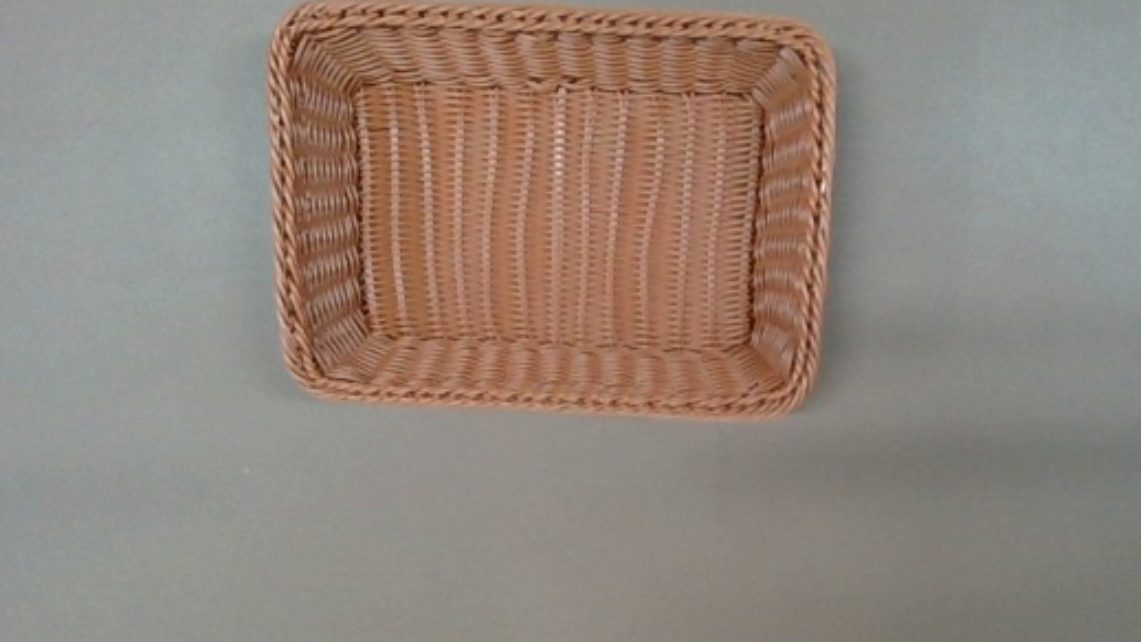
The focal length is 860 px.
the wicker basket near (548, 207) how wide 24.4 cm
Could you estimate how far the wicker basket near (548, 207) is from the camera? 58.7 cm
The length of the wicker basket near (548, 207) is what? 34.4 cm
